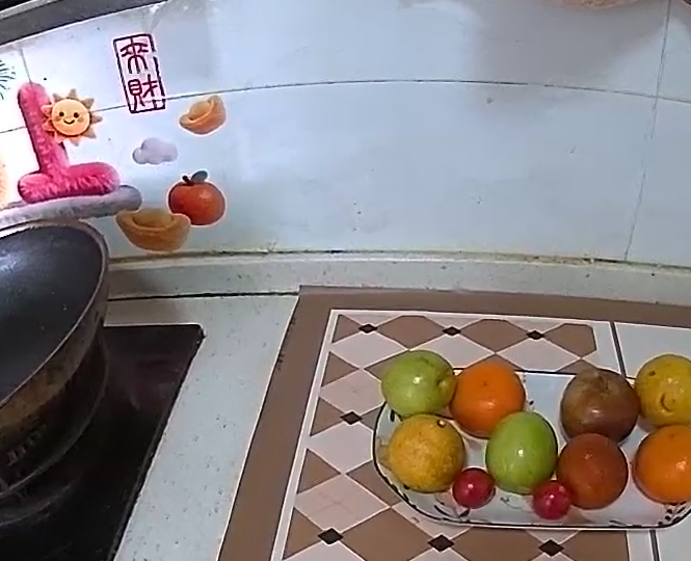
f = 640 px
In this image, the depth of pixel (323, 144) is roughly 60.6 cm.
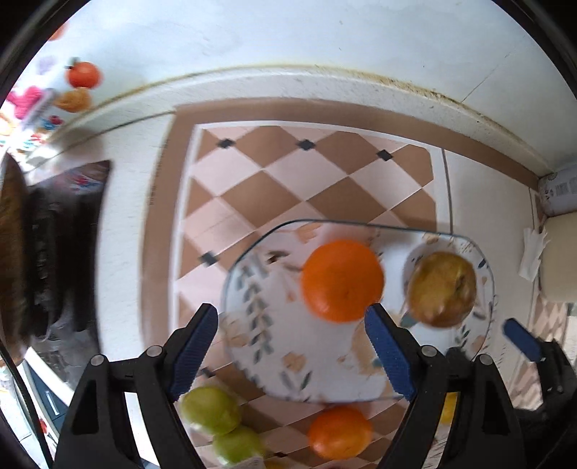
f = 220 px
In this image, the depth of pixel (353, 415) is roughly 15.8 cm.
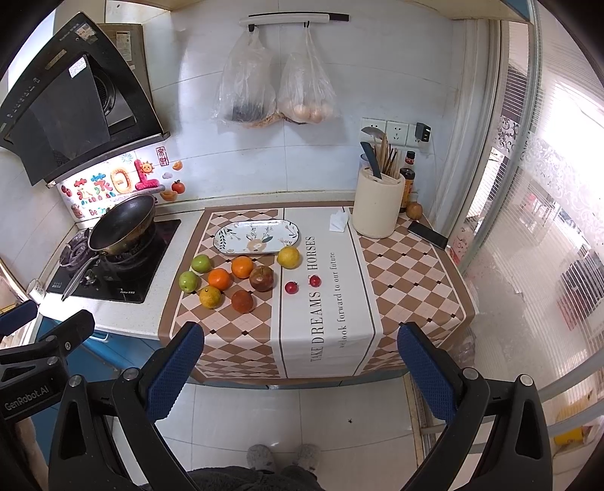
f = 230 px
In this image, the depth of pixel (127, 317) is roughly 53.9 cm.
